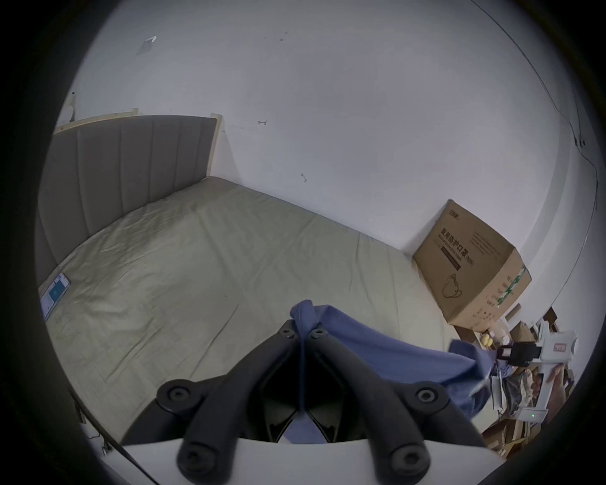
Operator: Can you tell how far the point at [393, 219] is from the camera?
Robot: The distance between the lens and the point at [393, 219] is 104.8 cm.
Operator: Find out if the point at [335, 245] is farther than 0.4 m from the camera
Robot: yes
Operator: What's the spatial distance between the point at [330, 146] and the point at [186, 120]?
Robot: Taking depth into account, the point at [330, 146] and the point at [186, 120] are 73.4 cm apart.
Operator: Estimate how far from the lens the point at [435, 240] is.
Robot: From the lens, the point at [435, 240] is about 97.2 cm away.
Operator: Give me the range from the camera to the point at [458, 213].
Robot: The depth of the point at [458, 213] is 81.8 cm.
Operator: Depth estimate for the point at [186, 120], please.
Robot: Looking through the camera, the point at [186, 120] is about 55.7 cm away.
